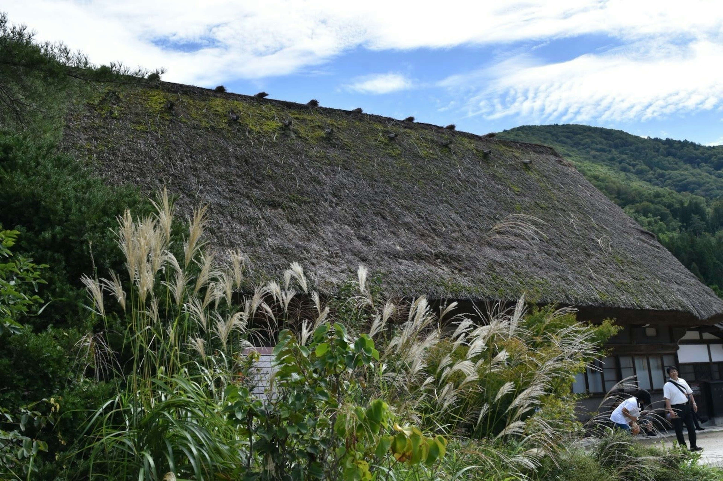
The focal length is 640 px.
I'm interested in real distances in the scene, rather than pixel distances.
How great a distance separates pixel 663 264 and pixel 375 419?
1015 centimetres

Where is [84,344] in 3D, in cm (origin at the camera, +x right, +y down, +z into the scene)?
(-118, 45, 273)

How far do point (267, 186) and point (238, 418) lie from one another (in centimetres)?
542

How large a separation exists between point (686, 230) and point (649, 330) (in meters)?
19.9

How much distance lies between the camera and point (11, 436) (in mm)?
2184

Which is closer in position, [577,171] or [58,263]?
[58,263]

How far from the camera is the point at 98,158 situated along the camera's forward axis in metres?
6.56

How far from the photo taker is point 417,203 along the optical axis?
8.81 metres

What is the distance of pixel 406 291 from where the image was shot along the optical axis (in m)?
6.57

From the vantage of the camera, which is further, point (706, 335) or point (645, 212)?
point (645, 212)

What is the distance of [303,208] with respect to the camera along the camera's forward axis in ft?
24.1

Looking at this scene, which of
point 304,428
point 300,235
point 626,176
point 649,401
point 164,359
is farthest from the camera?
point 626,176

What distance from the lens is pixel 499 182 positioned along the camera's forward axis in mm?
10719

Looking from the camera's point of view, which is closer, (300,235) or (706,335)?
(300,235)

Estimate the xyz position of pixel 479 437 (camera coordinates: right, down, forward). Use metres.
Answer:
(0.70, 1.17, 3.79)

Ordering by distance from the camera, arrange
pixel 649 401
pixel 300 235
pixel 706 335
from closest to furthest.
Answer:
1. pixel 300 235
2. pixel 649 401
3. pixel 706 335

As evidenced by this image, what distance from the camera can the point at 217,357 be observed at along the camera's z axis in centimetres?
303

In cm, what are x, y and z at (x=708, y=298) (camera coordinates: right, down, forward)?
(568, 96, 1048)

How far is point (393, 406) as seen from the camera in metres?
3.00

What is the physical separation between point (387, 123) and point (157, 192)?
6116 millimetres

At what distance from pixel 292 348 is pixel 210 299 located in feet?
1.99

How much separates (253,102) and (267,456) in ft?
26.6

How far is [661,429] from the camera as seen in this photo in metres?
9.88
